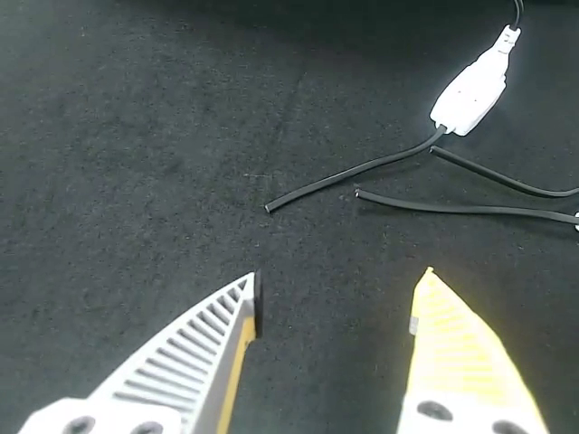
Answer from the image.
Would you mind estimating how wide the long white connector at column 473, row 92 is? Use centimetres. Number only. 2.7
